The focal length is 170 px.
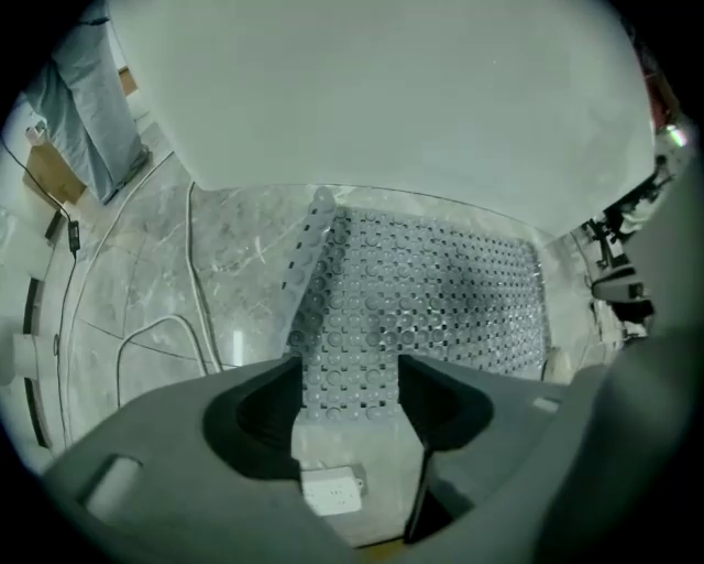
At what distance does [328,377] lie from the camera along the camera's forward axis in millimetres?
214

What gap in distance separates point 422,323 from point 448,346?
0.07 meters

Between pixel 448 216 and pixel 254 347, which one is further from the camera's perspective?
pixel 448 216

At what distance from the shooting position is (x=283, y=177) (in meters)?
0.30

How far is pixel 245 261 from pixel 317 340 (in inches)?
7.11

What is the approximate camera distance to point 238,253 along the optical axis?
258 mm

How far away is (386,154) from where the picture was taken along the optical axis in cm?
26.4

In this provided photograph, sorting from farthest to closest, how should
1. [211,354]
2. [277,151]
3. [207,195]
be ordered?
[207,195]
[277,151]
[211,354]

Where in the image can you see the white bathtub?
(385, 99)

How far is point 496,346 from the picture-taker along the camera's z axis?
10.17 inches

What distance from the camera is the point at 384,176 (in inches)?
12.43

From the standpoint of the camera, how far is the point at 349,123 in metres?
0.21

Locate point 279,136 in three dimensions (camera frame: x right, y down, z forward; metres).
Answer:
(-0.122, -0.235, 0.215)

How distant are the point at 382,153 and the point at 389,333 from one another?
316mm

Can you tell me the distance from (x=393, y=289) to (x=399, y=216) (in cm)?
15.5

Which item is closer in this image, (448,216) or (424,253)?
(424,253)

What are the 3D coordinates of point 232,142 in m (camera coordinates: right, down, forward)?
(-0.212, -0.236, 0.206)

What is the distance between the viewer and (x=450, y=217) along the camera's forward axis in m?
0.35
